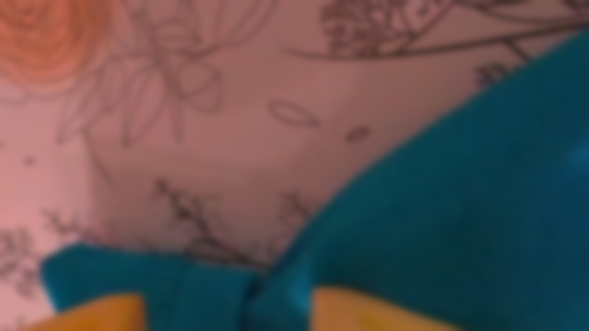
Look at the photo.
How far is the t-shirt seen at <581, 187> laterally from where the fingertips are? right 1.7 inches
